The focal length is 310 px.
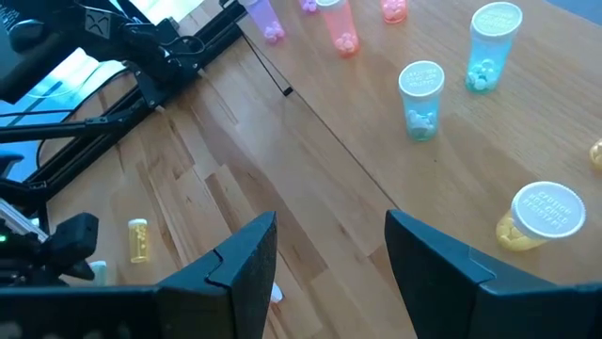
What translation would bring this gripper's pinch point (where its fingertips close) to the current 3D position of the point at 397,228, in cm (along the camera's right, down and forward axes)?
(1.7, -0.1, -1.5)

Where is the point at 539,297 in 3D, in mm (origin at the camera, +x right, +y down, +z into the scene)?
(35, 19, 45)

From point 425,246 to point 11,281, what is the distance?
1.358 ft

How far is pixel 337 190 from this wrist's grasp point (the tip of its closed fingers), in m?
0.29

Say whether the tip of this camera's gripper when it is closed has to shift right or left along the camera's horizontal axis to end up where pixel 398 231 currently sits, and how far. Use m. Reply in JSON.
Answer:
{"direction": "right", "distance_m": 0.018}

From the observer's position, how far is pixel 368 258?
1.170 feet

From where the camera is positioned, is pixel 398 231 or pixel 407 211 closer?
pixel 398 231

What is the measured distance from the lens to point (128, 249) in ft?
1.60

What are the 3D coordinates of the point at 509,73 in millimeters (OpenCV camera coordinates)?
(155, -74, 231)

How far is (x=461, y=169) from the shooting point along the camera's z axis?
21.6 cm

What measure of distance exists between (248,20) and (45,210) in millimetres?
569

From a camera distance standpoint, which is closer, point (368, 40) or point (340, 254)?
point (368, 40)

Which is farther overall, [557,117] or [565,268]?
[557,117]

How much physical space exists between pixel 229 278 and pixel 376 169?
192 millimetres

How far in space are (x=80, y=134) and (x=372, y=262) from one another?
0.56 meters

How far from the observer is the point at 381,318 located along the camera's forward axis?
0.33 metres

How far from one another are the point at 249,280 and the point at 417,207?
17.4 centimetres

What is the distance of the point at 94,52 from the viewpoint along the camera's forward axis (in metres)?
0.48

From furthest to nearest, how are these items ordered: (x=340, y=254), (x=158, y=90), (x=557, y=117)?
(x=158, y=90) → (x=340, y=254) → (x=557, y=117)

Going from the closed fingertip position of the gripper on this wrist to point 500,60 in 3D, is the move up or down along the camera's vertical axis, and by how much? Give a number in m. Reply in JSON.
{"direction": "up", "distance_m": 0.092}

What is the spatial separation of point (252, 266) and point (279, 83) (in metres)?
0.47

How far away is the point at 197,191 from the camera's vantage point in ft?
1.58

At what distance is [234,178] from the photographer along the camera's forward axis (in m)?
0.47

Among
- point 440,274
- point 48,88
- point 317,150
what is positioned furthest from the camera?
point 48,88

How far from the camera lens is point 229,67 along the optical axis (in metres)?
0.57

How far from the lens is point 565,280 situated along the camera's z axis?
17.4cm

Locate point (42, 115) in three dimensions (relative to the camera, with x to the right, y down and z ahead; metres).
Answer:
(-0.592, -0.123, 0.675)
